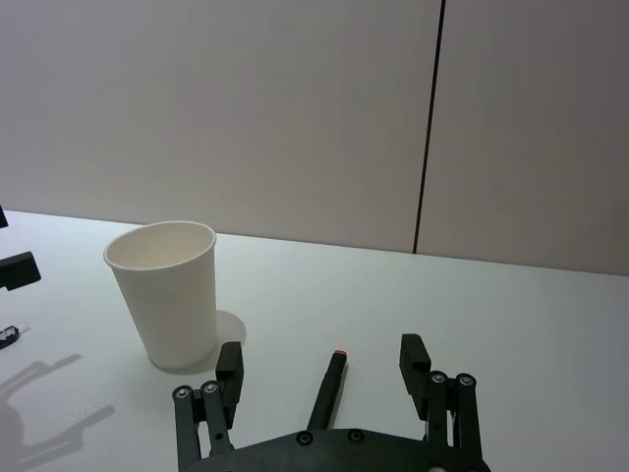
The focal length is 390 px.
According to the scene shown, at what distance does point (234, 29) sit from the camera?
1.480ft

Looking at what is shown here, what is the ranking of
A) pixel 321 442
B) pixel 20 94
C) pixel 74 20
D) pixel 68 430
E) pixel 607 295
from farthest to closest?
pixel 20 94 > pixel 74 20 > pixel 607 295 > pixel 68 430 > pixel 321 442

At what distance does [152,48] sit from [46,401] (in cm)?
40.9

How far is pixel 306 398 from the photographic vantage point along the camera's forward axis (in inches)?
12.50

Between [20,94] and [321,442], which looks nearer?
[321,442]

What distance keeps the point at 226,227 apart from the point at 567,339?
444mm

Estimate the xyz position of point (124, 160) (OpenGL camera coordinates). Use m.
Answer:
(-0.276, 0.111, -0.566)

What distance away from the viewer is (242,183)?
0.539 m

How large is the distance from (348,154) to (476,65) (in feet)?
0.557

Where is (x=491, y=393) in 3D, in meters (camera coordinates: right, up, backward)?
(0.149, -0.131, -0.318)

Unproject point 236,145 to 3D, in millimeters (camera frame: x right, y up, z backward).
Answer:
(-101, 122, -516)

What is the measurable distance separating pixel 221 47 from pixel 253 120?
0.300ft

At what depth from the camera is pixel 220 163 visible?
53.4cm

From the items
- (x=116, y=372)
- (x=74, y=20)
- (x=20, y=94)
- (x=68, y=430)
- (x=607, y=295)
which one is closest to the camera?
(x=68, y=430)

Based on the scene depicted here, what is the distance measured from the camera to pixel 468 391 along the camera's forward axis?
0.140m

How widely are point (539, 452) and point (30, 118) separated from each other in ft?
2.368

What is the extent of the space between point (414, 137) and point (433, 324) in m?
0.216

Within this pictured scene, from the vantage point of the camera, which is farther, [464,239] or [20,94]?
[20,94]

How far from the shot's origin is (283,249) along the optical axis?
0.536 metres

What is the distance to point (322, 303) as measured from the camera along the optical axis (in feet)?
1.411

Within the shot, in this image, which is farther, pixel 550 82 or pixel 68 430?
pixel 550 82

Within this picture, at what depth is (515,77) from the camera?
15.82 inches

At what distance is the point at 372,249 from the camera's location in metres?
0.535
